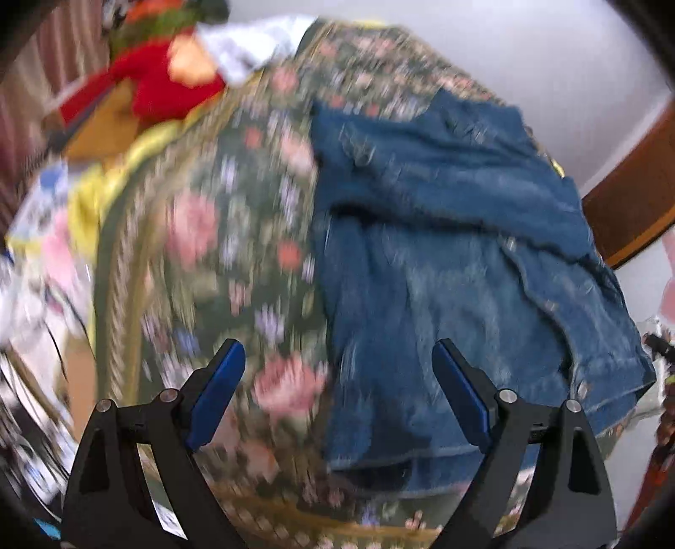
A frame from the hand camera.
Depth estimate for the flowery bed cover at (236, 237), please. Report lengths in cm.
19.6 centimeters

Depth estimate for the blue denim garment at (443, 237), please. Report lengths in cm.
26.9 centimeters

What's the distance to the spot at (436, 279) from the camera position in cm?
23.3 centimeters

Which is the more distant of the spot at (379, 304) and the spot at (272, 352)?
The spot at (379, 304)

